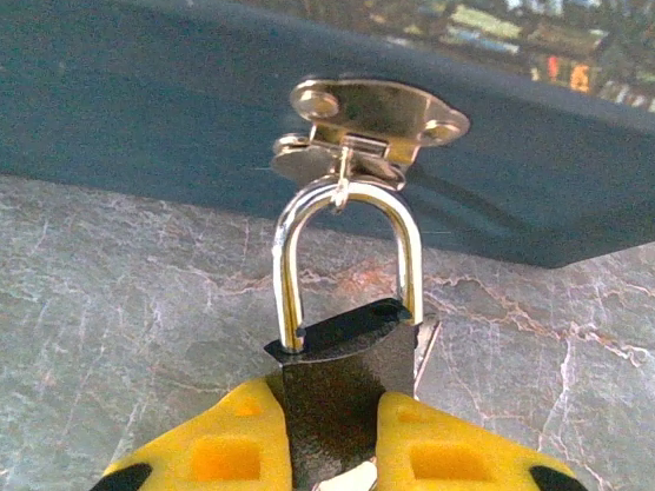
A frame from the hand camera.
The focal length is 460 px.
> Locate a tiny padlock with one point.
(337, 376)
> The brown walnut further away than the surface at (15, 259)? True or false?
I can't tell, because I don't see any brown walnut.
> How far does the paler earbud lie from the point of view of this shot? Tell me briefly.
I don't see any paler earbud in this image.
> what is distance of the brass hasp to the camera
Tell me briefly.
The camera is separated from the brass hasp by 66mm.
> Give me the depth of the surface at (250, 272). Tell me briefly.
The camera sees the surface at (250, 272) at a depth of 113mm.
